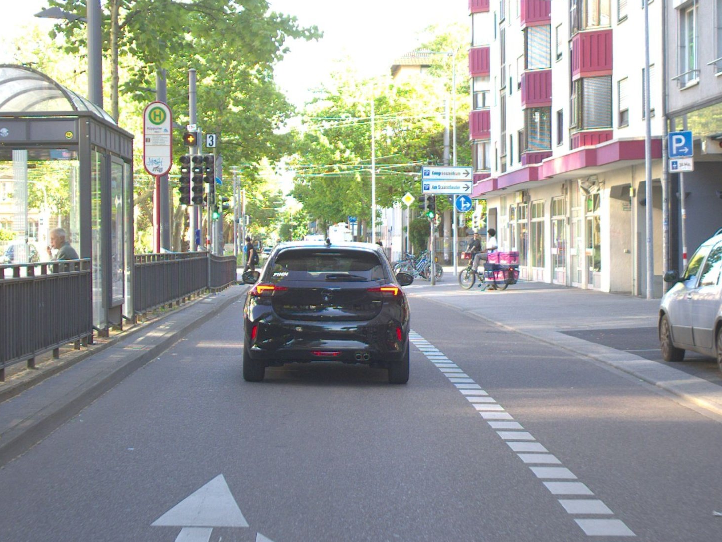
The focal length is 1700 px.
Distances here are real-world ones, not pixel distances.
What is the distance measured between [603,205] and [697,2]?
13.8 meters

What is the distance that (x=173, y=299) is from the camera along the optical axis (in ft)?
88.6

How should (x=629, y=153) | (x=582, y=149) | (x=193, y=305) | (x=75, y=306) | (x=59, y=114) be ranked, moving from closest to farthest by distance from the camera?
(x=75, y=306), (x=59, y=114), (x=193, y=305), (x=629, y=153), (x=582, y=149)

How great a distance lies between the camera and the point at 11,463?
10.7 metres

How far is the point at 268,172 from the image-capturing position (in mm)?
54634

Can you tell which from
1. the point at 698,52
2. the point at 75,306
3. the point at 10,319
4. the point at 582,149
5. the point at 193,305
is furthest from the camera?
the point at 582,149

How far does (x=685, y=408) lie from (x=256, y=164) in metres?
40.2

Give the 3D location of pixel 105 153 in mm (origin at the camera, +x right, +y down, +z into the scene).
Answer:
(-2919, -1335, 19403)

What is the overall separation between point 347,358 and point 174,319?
8444 mm

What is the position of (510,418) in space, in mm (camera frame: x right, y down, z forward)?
(1238, 1214, 14147)

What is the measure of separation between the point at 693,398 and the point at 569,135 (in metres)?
41.1

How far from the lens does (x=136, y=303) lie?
22.3 meters

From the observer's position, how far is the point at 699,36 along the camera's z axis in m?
38.4

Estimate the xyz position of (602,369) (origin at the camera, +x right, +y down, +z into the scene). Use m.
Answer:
(2.73, 1.10, 19.24)

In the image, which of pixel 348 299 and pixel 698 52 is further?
pixel 698 52

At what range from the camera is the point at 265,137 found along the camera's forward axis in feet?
176

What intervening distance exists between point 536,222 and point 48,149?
45.5 metres

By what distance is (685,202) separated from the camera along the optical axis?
130ft

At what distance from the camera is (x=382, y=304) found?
16455 mm

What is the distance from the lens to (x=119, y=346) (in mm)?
19222

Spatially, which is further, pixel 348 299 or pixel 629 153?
pixel 629 153

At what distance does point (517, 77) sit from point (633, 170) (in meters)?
25.9

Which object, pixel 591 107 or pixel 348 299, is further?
pixel 591 107
